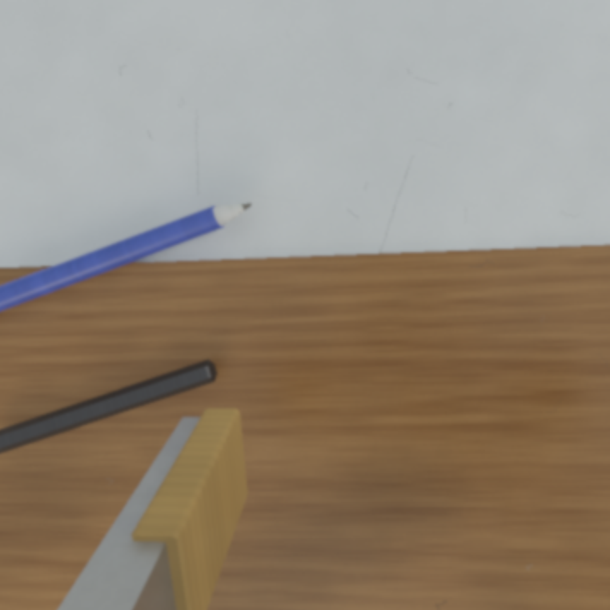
Q1. Tell me how far into the scene the point at (x=514, y=449) sits, measured from the camera. Report lengths in centimeters.
A1. 13.0 centimeters.

Q2. For this image, is the point at (x=360, y=245) less than 7.5 centimeters away from the camera? (Y/N)
A2. N.

Q3. I want to know how far the pen at (x=93, y=263) is from the camera. Report lengths in centimeters.
A3. 14.3 centimeters.

